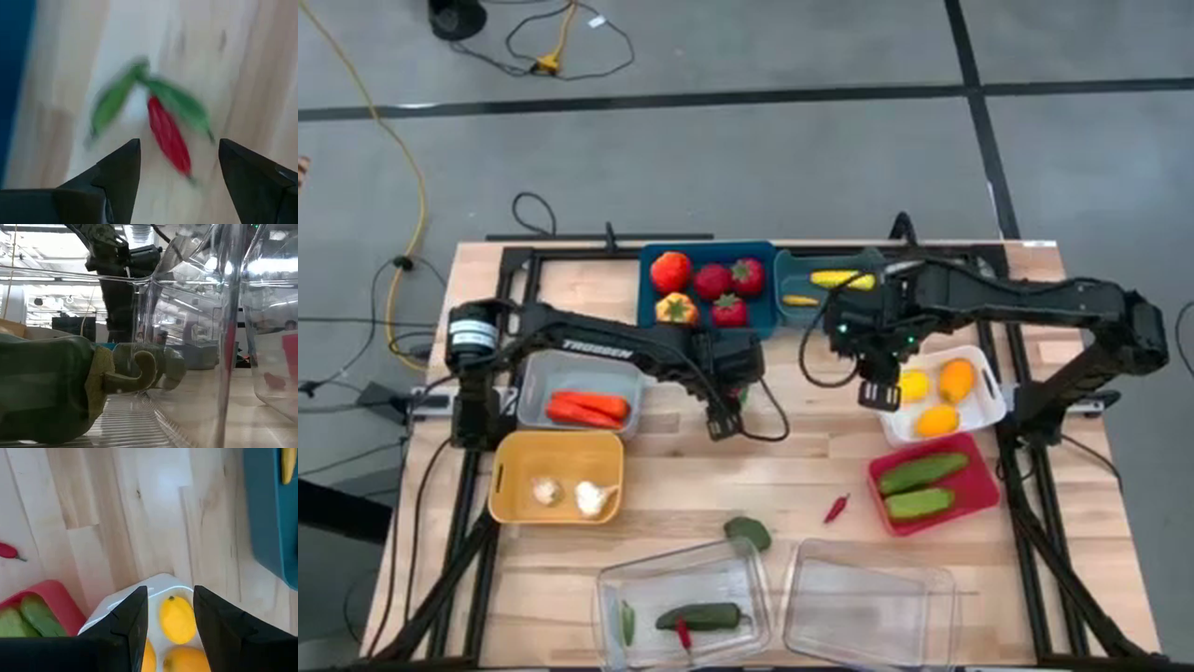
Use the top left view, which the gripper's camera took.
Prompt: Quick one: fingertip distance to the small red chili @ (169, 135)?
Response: The distance separating the small red chili @ (169, 135) from the fingertips is 17 millimeters.

